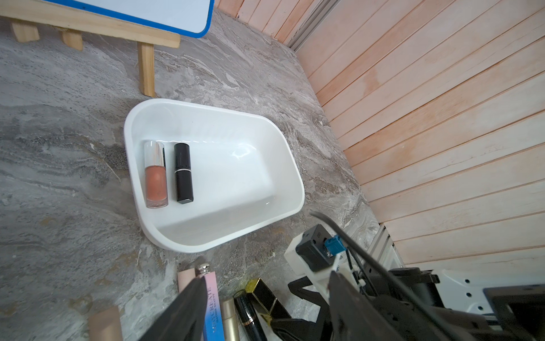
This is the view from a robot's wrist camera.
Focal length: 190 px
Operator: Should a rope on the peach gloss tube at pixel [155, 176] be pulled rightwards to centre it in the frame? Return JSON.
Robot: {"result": "yes"}
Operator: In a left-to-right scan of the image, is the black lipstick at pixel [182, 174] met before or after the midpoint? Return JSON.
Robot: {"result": "before"}
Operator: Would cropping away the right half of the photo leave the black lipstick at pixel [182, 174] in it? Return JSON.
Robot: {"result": "yes"}
